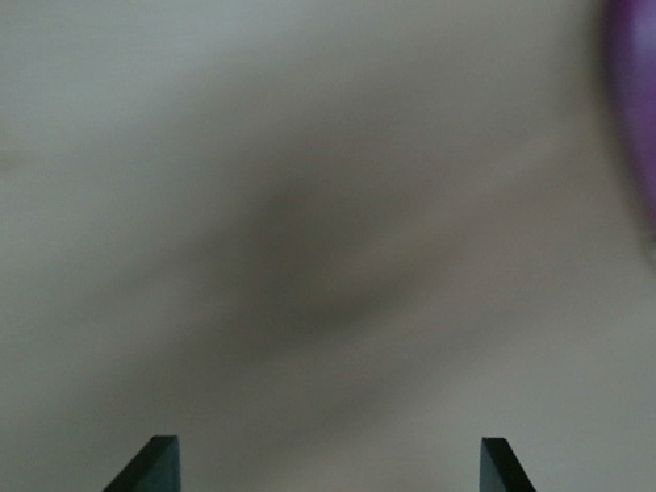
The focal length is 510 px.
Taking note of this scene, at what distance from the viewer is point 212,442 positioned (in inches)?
13.61

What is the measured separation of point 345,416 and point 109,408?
0.15m

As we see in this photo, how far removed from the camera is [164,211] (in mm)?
288

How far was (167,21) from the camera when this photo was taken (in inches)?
10.13

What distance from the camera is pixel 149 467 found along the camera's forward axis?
0.13 m

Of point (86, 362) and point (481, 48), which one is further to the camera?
point (86, 362)

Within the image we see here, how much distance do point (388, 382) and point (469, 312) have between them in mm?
75

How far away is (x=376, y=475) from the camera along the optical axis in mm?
382

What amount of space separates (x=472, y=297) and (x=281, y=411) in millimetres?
151

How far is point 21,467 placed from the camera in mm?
328

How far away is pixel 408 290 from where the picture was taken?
0.33 meters

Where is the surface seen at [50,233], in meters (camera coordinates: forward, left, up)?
(0.283, 0.148, 0.007)

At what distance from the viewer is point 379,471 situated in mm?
380

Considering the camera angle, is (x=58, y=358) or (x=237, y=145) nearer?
(x=237, y=145)

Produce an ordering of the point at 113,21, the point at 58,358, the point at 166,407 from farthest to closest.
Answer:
the point at 166,407 > the point at 58,358 > the point at 113,21

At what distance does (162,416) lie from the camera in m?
0.33

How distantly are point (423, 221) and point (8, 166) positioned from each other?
0.747 feet

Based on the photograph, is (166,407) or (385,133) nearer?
(385,133)

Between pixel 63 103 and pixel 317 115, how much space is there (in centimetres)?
12.7

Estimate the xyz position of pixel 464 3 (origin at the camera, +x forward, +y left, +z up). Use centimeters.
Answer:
(27.6, -7.5, 13.3)

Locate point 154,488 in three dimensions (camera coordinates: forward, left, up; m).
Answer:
(0.135, 0.045, -0.063)

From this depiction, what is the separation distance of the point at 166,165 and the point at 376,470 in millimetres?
265

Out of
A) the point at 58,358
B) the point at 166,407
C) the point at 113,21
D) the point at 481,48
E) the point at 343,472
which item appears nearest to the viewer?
the point at 113,21
